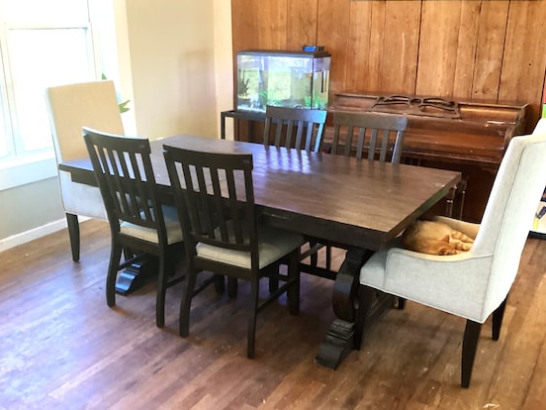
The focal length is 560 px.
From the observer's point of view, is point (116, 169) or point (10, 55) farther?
point (10, 55)

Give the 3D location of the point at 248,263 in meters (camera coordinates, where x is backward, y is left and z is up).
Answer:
(-2.38, 0.10, -0.25)

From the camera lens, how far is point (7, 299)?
297 cm

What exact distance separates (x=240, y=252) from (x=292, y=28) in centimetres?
267

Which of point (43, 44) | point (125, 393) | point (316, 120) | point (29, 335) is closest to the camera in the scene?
point (125, 393)

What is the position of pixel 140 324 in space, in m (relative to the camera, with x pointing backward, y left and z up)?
(-2.72, 0.64, -0.58)

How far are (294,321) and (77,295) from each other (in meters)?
1.19

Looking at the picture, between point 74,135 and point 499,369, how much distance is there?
2565 millimetres

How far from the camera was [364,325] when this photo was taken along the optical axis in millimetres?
2470

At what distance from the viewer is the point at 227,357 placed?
2.47 m

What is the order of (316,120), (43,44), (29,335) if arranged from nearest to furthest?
(29,335)
(316,120)
(43,44)

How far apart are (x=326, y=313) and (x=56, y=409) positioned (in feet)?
4.35

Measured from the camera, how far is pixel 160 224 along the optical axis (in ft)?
8.40

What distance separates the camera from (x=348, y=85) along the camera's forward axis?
437 cm

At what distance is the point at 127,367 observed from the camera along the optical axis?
7.83 ft

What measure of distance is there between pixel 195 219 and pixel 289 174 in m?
0.55

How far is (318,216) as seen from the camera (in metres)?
2.16

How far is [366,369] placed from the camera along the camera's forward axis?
2.38 m

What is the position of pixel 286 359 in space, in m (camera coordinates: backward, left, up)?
(-2.45, -0.06, -0.67)

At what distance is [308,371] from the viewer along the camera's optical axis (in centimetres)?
237

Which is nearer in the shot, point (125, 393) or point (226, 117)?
point (125, 393)

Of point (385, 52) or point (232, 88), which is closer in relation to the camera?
point (385, 52)

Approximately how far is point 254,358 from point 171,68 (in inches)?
110
